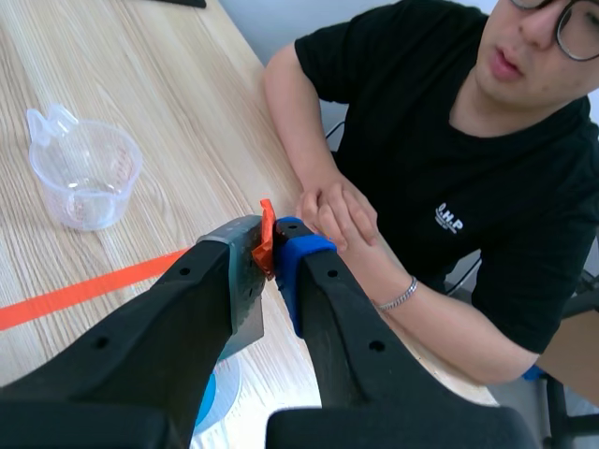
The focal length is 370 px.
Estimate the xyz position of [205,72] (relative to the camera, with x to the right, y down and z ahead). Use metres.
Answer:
(-0.170, -0.256, 0.621)

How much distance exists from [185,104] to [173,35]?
0.553ft

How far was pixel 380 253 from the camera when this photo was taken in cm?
49.5

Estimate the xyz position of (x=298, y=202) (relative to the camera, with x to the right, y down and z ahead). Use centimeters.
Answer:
(-1.1, -3.1, 56.5)

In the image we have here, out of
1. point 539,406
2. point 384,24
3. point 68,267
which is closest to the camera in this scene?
point 68,267

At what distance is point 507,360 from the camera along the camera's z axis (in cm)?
50.7

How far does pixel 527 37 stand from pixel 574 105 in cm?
17.1

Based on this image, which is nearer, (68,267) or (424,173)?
(68,267)

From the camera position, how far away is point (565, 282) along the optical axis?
1.592ft

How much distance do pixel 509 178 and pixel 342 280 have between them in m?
0.510

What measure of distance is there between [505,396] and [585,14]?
168.7 cm

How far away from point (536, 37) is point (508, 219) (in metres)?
0.251

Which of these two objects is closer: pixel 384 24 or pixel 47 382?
pixel 47 382

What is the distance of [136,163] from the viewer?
0.368 meters

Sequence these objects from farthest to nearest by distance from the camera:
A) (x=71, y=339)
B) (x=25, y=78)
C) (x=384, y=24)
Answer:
(x=384, y=24) → (x=25, y=78) → (x=71, y=339)

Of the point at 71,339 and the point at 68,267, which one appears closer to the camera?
the point at 71,339

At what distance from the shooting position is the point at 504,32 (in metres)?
0.387

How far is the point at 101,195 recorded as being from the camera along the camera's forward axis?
1.088ft

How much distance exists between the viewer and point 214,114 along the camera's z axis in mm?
579

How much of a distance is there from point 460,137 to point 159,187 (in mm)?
422

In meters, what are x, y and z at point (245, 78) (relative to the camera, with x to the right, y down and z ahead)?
(-0.108, -0.263, 0.665)

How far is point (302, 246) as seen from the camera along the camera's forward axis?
0.104m

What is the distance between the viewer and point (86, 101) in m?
0.479
